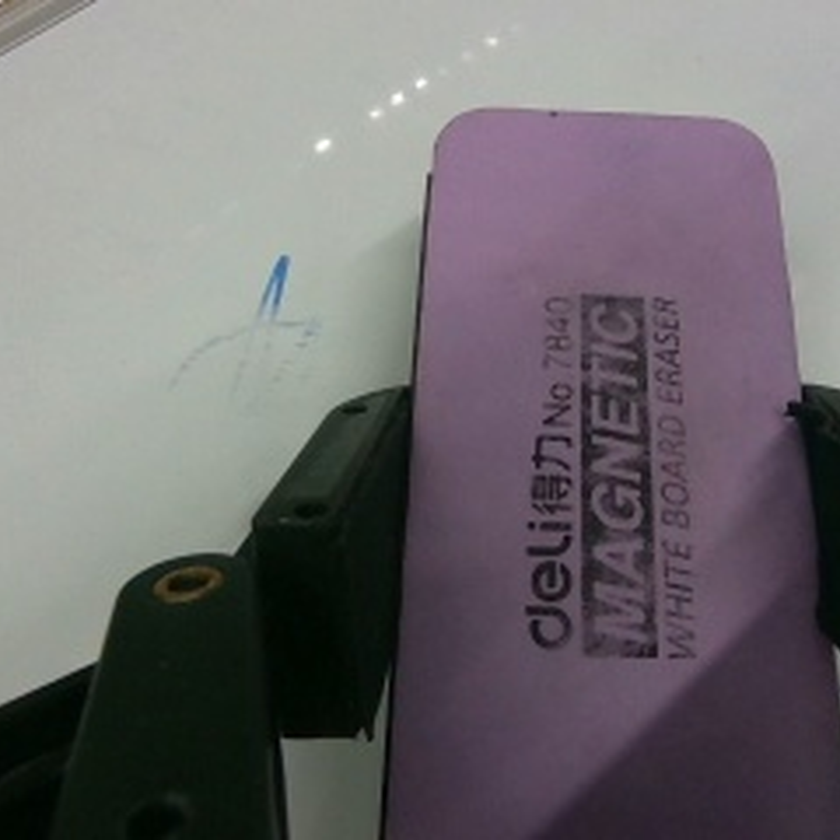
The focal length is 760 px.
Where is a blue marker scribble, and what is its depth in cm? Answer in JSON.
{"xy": [271, 299], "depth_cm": 13.9}
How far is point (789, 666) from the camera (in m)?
0.08
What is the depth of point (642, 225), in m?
0.10
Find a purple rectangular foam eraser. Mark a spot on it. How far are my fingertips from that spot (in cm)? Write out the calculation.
Where the fingertips would meet: at (597, 471), depth ≈ 11.4 cm
Purple rectangular foam eraser: at (617, 708), depth ≈ 7.6 cm
Forward = object depth − fingertip depth = 7.6 − 11.4 = -3.8 cm
Right of the fingertips ≈ -0.1 cm
Down from the fingertips ≈ 2.1 cm
Straight-line distance = √(forward² + right² + down²) = √((-3.8)² + (-0.1)² + 2.1²) = 4.3 cm
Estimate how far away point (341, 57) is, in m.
0.16
